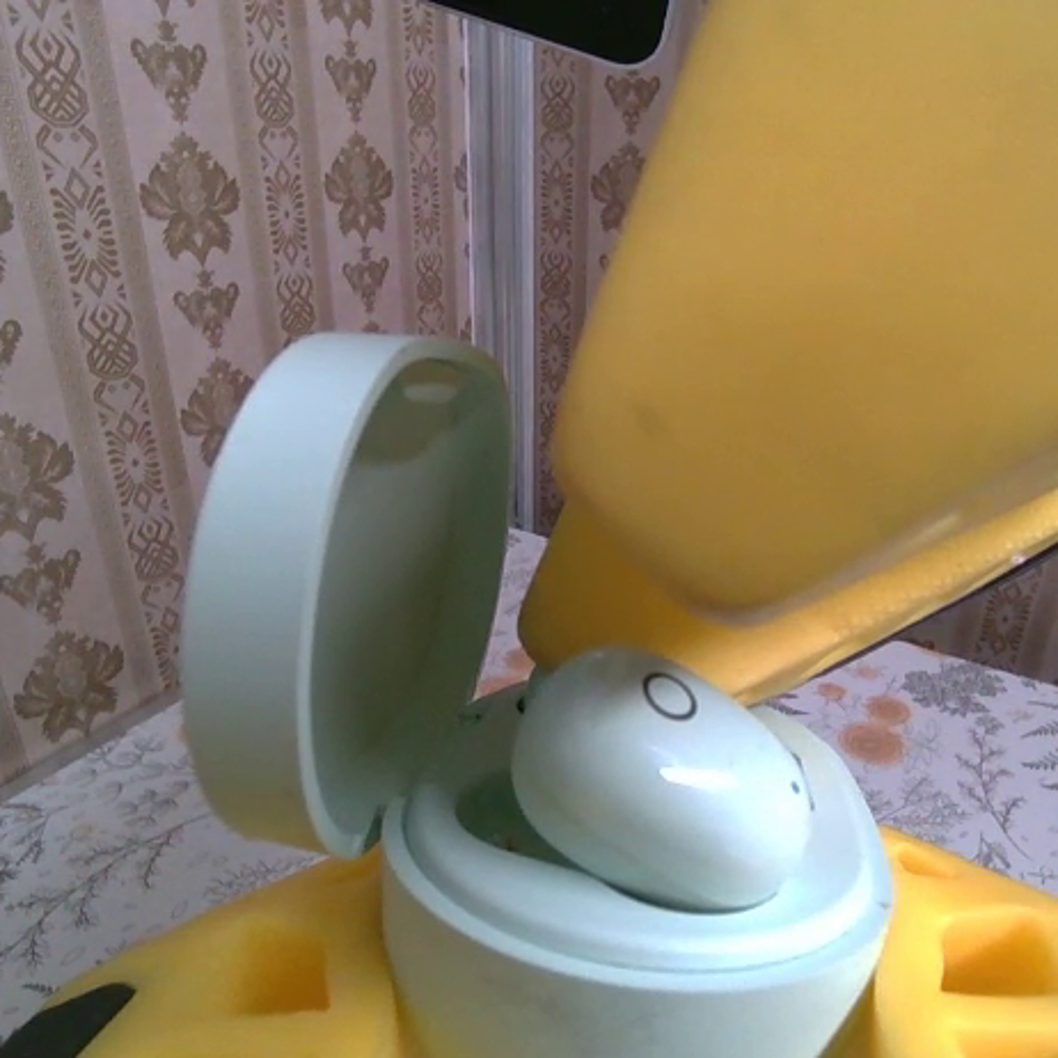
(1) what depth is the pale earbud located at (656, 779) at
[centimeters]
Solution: 5.5
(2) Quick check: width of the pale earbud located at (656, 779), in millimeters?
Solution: 15
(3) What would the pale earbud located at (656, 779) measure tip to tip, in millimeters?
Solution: 21
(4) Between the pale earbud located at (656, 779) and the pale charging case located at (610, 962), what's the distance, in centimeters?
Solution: 1.1
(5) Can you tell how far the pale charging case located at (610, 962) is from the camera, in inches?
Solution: 2.0
